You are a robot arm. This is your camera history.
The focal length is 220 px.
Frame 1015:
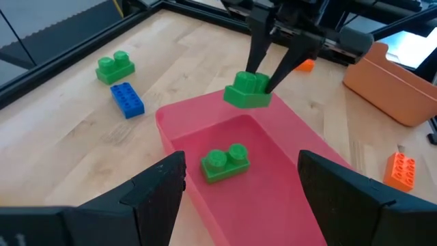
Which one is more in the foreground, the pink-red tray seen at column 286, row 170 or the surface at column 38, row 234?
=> The surface at column 38, row 234.
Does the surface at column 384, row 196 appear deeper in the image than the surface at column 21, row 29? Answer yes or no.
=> No.
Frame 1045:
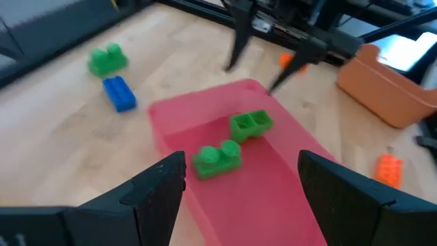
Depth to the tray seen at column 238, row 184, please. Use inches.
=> Approx. 12.0 inches.
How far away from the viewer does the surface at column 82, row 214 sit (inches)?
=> Approx. 1.6 inches.
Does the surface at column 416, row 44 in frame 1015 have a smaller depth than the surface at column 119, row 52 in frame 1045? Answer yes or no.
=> No.
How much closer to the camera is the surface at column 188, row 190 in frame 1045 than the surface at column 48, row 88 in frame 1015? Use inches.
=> 4.5 inches.
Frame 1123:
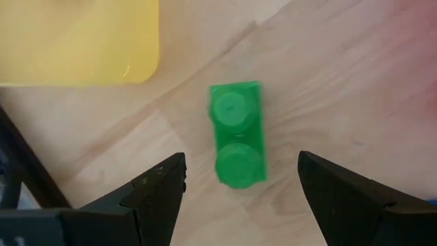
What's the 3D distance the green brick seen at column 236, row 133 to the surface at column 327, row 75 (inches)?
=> Approx. 2.8 inches.
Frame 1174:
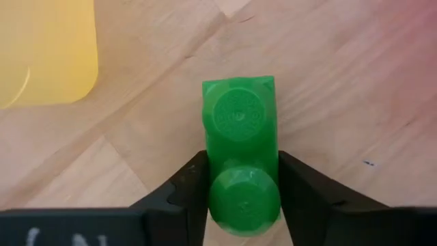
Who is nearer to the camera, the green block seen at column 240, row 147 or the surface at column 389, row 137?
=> The green block seen at column 240, row 147.
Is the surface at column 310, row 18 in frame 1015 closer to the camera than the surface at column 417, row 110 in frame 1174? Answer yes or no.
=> No.
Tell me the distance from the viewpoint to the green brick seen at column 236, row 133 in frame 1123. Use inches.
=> Approx. 4.9 inches.
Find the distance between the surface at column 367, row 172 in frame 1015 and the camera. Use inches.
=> Approx. 14.0 inches.
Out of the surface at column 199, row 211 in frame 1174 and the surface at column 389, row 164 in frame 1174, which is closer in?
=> The surface at column 199, row 211 in frame 1174.
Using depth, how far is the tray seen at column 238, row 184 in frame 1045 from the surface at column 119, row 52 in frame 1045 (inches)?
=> Approx. 12.3 inches.
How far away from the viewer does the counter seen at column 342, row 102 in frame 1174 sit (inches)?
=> Approx. 4.3 inches.
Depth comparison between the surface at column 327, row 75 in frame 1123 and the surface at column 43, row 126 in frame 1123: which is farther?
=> The surface at column 43, row 126 in frame 1123.
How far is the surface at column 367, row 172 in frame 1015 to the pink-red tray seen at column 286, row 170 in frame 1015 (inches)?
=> Approx. 5.5 inches.
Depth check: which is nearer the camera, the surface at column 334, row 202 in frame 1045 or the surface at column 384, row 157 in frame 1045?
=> The surface at column 334, row 202 in frame 1045.
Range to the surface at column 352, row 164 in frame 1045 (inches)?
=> Approx. 14.6 inches.
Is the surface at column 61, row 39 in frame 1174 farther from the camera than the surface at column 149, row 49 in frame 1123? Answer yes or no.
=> No.
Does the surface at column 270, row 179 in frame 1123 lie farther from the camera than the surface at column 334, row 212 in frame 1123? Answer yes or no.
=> Yes.
